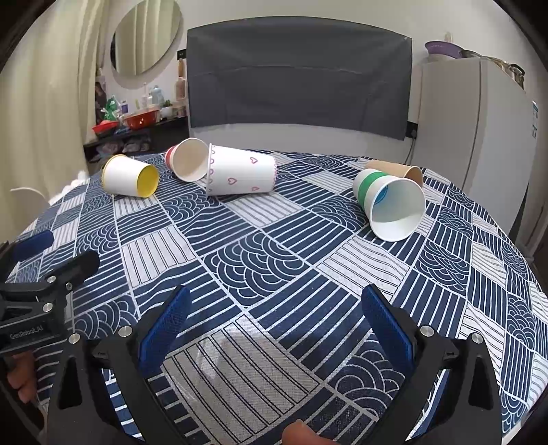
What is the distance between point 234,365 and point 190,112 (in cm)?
121.8

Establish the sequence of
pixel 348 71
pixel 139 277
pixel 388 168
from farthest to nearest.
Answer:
pixel 348 71 > pixel 388 168 > pixel 139 277

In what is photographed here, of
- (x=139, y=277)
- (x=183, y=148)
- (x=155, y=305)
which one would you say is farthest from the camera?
(x=183, y=148)

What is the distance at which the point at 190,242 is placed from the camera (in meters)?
0.209

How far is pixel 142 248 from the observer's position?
0.647 feet

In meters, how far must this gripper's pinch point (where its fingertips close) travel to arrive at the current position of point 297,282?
0.045

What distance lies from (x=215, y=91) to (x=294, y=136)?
486 millimetres

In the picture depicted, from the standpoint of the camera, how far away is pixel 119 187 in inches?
10.68

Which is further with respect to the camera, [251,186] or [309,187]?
[309,187]

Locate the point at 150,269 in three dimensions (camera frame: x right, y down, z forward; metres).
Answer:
(-0.118, 0.040, 0.174)

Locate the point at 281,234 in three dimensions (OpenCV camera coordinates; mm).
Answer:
(9, 7, 224)

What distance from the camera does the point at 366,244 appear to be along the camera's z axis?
212mm

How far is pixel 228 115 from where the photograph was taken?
38.25 inches

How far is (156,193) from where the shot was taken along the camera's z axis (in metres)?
0.309

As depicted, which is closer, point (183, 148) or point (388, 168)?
point (388, 168)

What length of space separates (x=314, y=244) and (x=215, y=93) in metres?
1.055

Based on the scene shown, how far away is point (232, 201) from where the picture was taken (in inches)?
11.11

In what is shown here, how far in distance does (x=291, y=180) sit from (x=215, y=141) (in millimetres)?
894

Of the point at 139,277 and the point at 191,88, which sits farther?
the point at 191,88

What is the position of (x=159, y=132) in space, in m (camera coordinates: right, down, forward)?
(-0.532, -0.446, 0.805)

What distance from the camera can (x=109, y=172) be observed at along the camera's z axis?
26.2 cm

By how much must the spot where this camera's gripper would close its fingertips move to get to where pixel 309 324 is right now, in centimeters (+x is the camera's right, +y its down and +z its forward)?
(2.4, 3.2, 0.8)

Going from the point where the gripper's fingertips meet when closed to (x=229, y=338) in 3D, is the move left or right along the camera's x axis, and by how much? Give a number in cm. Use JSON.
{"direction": "left", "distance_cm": 3.1}

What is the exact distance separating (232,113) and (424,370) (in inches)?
45.32

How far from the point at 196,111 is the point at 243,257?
43.29 inches

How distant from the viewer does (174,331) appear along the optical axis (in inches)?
3.39

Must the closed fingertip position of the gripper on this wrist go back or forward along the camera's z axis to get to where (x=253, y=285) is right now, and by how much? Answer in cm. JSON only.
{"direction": "forward", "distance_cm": 3.7}
